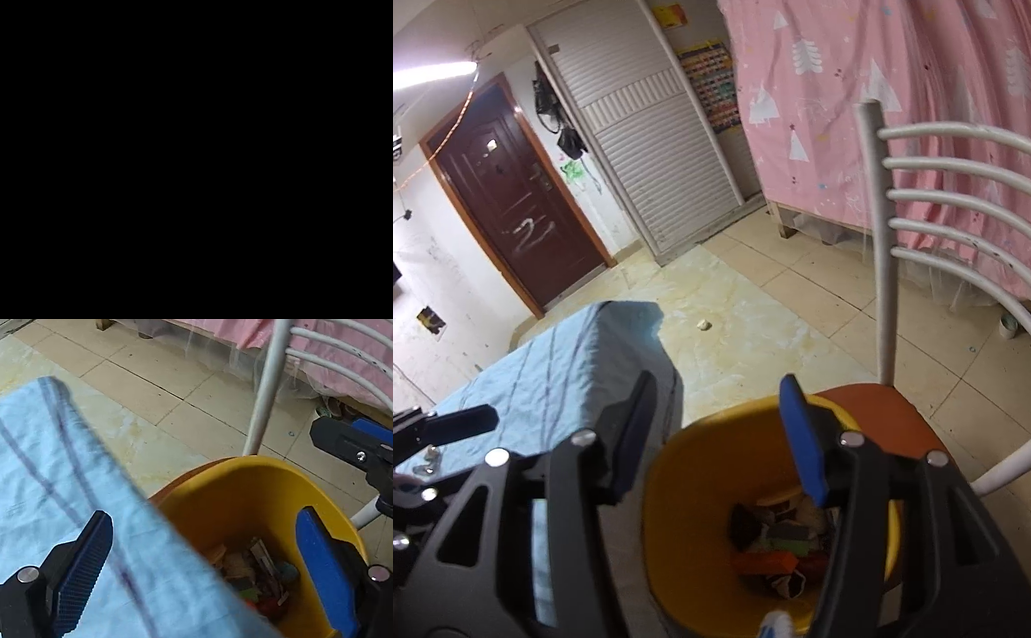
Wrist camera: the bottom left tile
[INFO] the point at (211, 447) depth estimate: 116.0 cm
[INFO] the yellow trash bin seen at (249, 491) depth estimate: 38.5 cm
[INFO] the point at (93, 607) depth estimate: 15.4 cm
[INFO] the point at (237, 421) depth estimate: 123.4 cm
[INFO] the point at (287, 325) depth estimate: 39.7 cm
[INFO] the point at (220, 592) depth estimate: 16.7 cm
